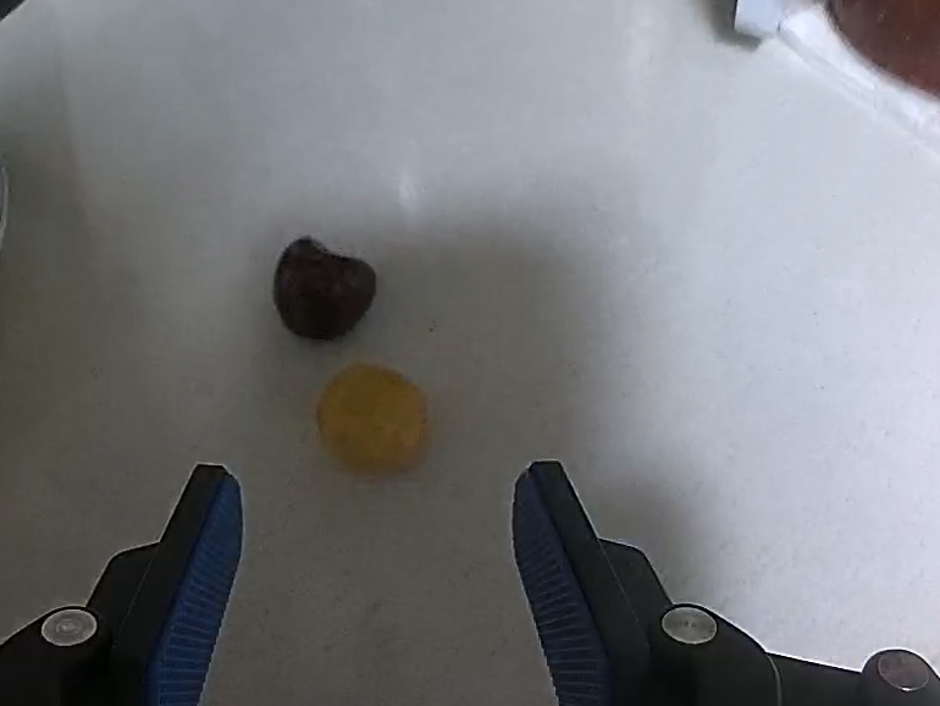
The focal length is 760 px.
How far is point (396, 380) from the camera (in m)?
0.183
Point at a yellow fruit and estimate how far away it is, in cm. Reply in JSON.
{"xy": [366, 412], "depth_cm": 17.8}
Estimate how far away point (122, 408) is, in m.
0.214
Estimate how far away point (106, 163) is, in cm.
28.0
